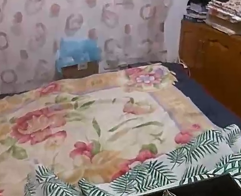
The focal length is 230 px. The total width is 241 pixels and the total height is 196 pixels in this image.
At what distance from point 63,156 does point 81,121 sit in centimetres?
22.3

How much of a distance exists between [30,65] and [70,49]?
369mm

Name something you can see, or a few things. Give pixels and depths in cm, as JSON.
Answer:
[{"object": "black jewelry box", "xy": [214, 187], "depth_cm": 22.2}, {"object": "floral bedspread", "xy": [57, 126], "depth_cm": 95.3}]

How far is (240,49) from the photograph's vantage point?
141.4 cm

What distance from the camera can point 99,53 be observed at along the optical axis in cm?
196.1

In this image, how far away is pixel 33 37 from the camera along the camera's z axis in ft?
5.777

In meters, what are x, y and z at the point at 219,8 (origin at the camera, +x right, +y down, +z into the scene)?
(0.699, -0.722, 1.535)

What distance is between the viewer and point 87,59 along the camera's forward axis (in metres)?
1.872

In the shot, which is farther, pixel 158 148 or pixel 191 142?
pixel 158 148

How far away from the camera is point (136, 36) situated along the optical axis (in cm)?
199.8

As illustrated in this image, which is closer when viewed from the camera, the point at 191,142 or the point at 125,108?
the point at 191,142

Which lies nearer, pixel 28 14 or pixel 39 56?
pixel 28 14

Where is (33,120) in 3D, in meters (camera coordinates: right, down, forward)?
(-0.408, 0.085, 1.004)

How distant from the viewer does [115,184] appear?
61.1 cm

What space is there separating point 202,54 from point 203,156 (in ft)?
4.716

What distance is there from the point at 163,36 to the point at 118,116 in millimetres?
1338

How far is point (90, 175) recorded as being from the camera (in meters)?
0.667

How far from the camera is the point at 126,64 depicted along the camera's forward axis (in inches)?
81.88
